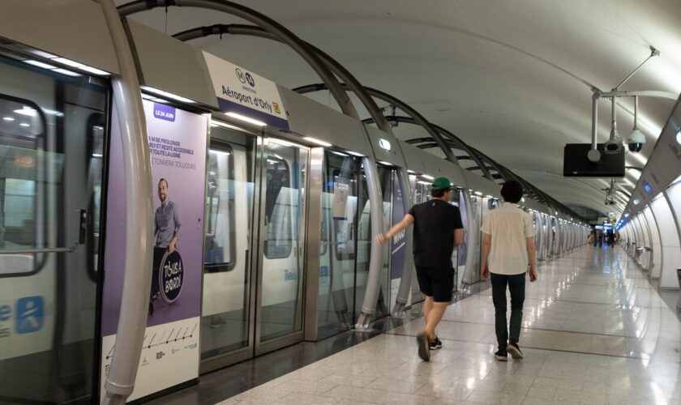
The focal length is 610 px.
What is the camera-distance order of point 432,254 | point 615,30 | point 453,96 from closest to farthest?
point 432,254
point 615,30
point 453,96

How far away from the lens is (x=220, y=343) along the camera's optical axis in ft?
19.6

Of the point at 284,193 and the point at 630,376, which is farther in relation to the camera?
the point at 284,193

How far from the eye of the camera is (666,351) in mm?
7133

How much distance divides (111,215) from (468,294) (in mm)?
10348

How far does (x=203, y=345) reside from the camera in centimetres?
572

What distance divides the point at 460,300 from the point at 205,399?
820 cm

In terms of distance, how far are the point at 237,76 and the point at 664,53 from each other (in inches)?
215

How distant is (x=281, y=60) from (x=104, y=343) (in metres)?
7.92

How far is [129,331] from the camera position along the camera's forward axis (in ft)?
12.9

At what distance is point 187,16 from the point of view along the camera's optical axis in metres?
9.14

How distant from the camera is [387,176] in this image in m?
9.87

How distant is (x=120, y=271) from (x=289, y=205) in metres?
3.00

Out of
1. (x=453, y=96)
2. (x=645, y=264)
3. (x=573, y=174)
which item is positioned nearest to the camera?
(x=573, y=174)

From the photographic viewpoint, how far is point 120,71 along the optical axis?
3.94 meters

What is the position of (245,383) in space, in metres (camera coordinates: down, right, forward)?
(1.58, -0.83, 5.34)

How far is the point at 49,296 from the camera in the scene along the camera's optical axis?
406cm

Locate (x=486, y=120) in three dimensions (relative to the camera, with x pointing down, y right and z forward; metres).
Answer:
(-2.35, 4.15, 17.50)

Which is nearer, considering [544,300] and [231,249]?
[231,249]

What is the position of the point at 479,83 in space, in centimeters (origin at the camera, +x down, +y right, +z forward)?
(-251, 294, 1299)

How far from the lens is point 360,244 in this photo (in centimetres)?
894

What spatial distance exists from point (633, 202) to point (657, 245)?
15.0 feet

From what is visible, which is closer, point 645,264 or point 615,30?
point 615,30
